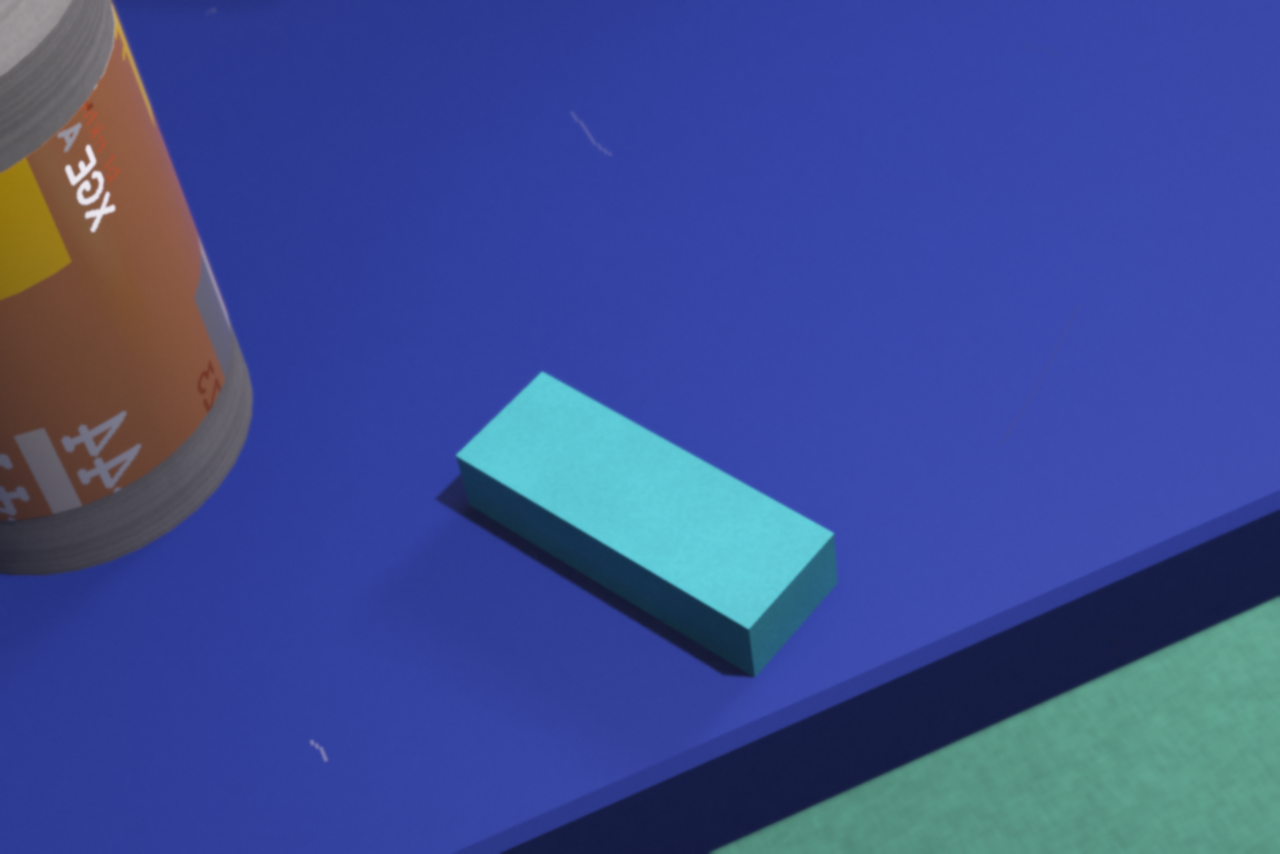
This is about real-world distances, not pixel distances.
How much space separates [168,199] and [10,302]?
0.033m

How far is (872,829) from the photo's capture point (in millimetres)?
1265

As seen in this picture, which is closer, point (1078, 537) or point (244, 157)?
point (1078, 537)

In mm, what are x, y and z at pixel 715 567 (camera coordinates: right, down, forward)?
(11, 21, 332)

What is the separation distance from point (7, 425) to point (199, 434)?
36 mm

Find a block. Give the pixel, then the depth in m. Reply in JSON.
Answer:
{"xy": [650, 522], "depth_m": 0.339}

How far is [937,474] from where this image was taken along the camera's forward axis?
35.5cm

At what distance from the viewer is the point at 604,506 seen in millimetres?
342

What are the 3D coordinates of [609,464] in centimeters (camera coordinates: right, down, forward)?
(-0.5, 0.6, 34.7)

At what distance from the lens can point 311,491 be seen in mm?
367

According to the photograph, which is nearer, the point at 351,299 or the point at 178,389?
the point at 178,389

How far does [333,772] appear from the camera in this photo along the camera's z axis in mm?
331

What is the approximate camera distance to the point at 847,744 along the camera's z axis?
341 mm

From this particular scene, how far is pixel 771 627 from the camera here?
0.330 metres

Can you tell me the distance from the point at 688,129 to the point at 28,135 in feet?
0.481

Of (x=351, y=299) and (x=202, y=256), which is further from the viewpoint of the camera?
(x=351, y=299)

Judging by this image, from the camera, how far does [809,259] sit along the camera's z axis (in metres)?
0.389

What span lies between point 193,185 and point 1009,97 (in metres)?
0.155
